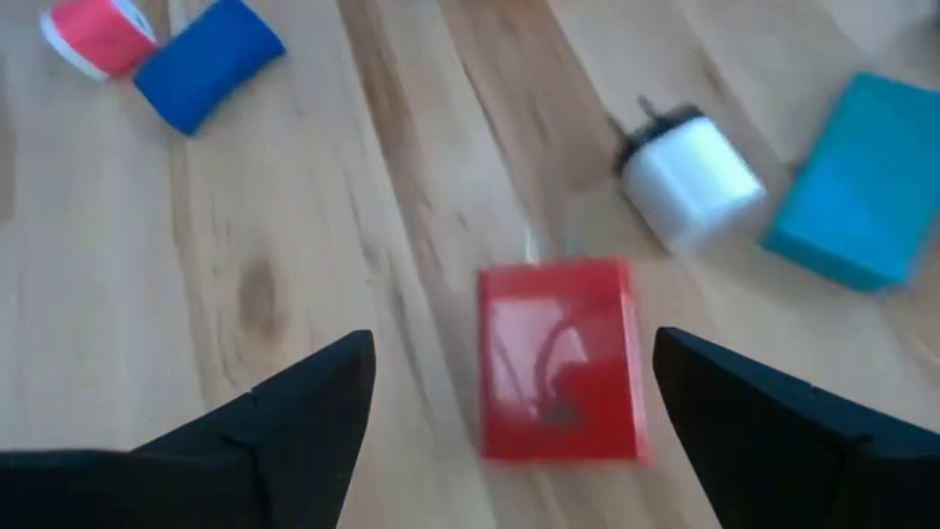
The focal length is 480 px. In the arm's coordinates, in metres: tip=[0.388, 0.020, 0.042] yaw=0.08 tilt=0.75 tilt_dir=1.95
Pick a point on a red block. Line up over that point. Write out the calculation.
Red block: at (560, 357)
Going straight down, the gripper lands at: (541, 363)
Error right in the image ≈ 0.005 m
Error up in the image ≈ 0.002 m
Image right, in the arm's axes = (cos(yaw), sin(yaw)) = (cos(0.08), sin(0.08)) = (0.997, 0.080)
Image up, in the arm's axes = (-sin(yaw), cos(yaw)) = (-0.080, 0.997)
Move = error right × image right + error up × image up = 0.005 × (0.997, 0.080) + 0.002 × (-0.080, 0.997) = (0.005, 0.002) m
Goal = tip + move = (0.388, 0.020) + (0.005, 0.002) = (0.393, 0.022) m
Distance to move = √(0.005² + 0.002²) = 0.005 m
Lined up before the move (within 0.02 m)? 0.005 < 0.02, so yes
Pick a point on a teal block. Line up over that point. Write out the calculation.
Teal block: at (862, 180)
Going straight down, the gripper lands at: (541, 363)
Error right in the image ≈ 0.096 m
Error up in the image ≈ 0.054 m
Image right, in the arm's axes = (cos(yaw), sin(yaw)) = (cos(0.08), sin(0.08)) = (0.997, 0.080)
Image up, in the arm's axes = (-sin(yaw), cos(yaw)) = (-0.080, 0.997)
Move = error right × image right + error up × image up = 0.096 × (0.997, 0.080) + 0.054 × (-0.080, 0.997) = (0.091, 0.062) m
Goal = tip + move = (0.388, 0.020) + (0.091, 0.062) = (0.479, 0.082) m
Distance to move = √(0.091² + 0.062²) = 0.110 m
Lined up before the move (within 0.02 m)? 0.110 ≥ 0.02, so no
